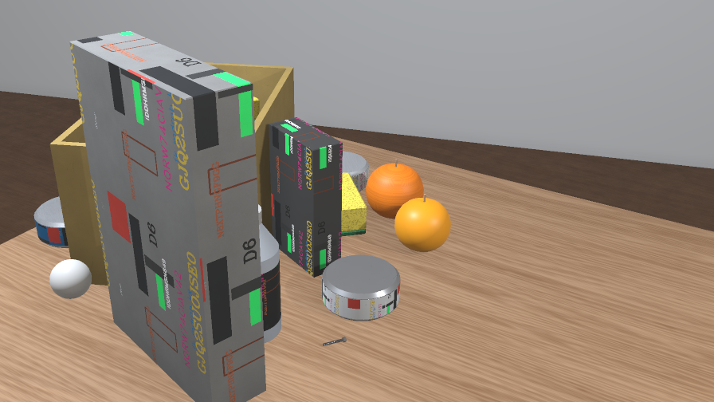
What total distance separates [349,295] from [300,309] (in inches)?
2.58

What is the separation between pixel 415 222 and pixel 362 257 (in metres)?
0.086

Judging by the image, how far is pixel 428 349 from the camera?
2.450 feet

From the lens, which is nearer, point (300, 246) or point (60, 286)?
point (60, 286)

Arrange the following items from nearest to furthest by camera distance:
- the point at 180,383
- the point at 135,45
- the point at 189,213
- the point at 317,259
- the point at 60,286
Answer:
the point at 189,213
the point at 135,45
the point at 180,383
the point at 60,286
the point at 317,259

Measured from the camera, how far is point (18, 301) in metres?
0.803

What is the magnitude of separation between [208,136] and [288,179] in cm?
30.7

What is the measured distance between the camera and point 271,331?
29.52 inches

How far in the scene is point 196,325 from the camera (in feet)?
2.031

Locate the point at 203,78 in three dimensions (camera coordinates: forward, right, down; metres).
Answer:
(0.556, -0.115, -0.092)

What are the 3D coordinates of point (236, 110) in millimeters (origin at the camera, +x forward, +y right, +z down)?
(549, -89, -67)

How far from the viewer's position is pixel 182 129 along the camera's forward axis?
1.746ft

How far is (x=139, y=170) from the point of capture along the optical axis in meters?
0.609

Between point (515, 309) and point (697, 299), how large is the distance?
0.213 metres

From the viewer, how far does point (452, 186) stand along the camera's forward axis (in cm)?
107.9

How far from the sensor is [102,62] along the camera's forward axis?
600 mm

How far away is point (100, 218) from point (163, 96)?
223mm

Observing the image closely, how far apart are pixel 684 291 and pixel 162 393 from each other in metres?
0.584

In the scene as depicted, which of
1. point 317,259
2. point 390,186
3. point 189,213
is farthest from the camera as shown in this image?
point 390,186

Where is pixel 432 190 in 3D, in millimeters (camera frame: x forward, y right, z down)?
(1066, 108, -15)

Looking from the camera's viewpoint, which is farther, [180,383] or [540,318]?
[540,318]

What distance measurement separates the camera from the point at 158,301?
0.666 metres

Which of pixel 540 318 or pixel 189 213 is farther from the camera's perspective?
pixel 540 318
